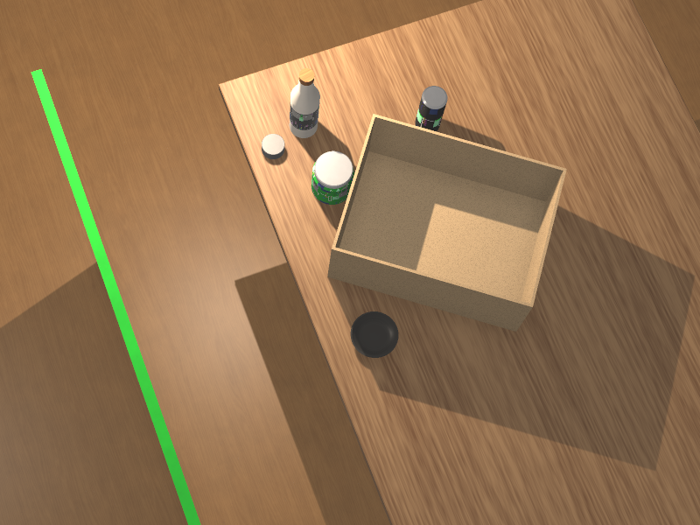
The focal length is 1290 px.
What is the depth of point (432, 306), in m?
2.613
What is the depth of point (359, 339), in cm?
258.1
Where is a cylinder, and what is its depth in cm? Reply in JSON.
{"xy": [273, 146], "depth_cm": 268.5}
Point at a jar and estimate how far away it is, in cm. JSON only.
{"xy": [332, 178], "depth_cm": 259.1}
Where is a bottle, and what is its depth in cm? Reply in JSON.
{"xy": [304, 106], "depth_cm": 258.5}
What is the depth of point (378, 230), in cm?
266.2
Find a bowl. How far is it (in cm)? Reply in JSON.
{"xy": [374, 334], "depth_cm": 258.7}
